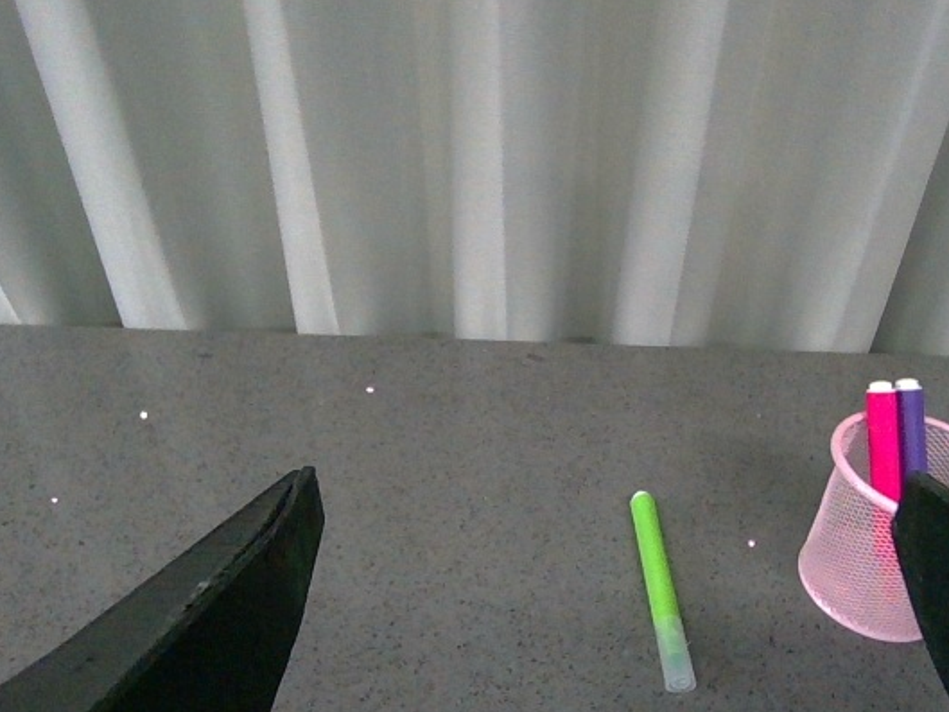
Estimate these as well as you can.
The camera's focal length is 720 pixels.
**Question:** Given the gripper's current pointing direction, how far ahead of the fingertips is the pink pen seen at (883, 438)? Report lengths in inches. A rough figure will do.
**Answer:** Approximately 8 in

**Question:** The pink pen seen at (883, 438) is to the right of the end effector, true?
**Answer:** Yes

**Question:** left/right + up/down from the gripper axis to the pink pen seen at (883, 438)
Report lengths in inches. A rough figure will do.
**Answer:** Right 7 in, then down 6 in

